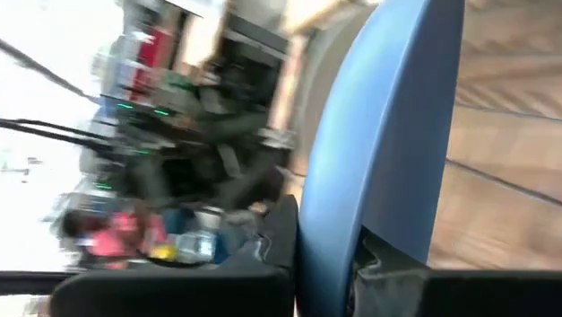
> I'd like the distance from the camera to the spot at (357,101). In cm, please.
7.7 centimetres.
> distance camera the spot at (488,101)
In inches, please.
15.5 inches.
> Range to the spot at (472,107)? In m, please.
0.411 metres.
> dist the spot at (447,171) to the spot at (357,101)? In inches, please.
16.3 inches.
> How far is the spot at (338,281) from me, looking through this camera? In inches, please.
2.6 inches.
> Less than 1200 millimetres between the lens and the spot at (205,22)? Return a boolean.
False
